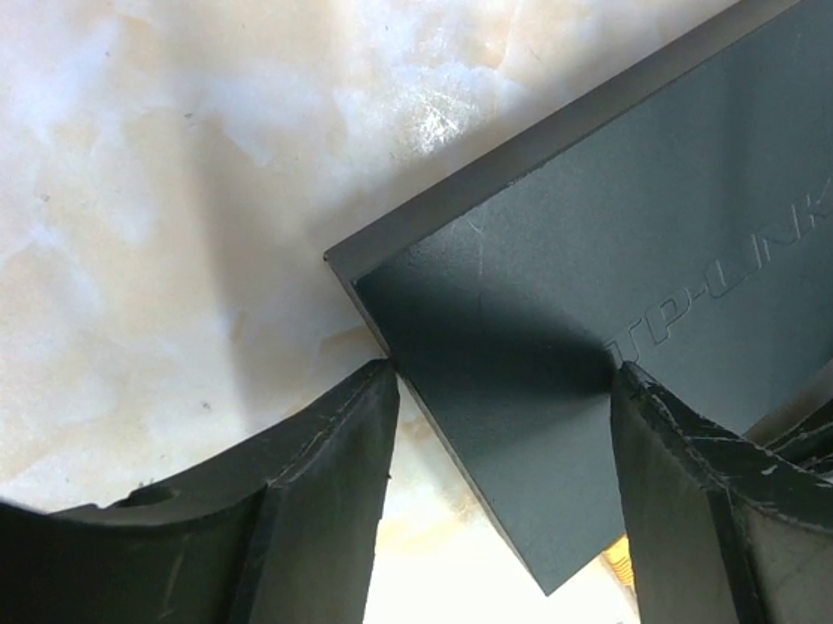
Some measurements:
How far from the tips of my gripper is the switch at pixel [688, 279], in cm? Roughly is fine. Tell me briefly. My estimate: 5 cm.
